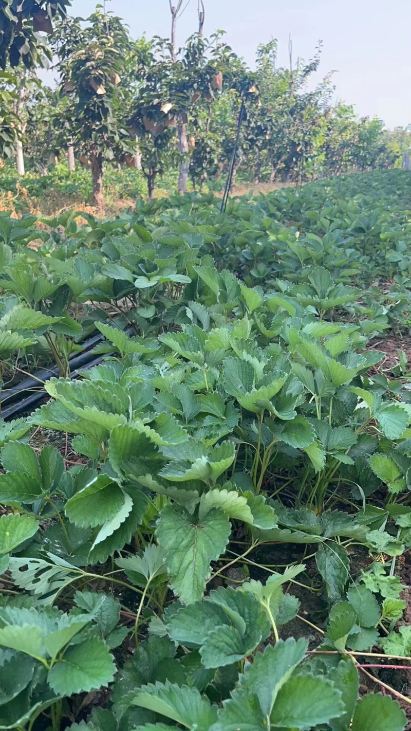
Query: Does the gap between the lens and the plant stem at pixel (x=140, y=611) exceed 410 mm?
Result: Yes
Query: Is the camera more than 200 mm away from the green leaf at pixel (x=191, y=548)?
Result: Yes
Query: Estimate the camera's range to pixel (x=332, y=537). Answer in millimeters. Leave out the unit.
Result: 671
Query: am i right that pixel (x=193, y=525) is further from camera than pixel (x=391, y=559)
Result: No
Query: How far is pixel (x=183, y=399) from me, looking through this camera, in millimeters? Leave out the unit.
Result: 670
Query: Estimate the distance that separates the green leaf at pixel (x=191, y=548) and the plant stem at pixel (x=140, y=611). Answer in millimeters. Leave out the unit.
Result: 106
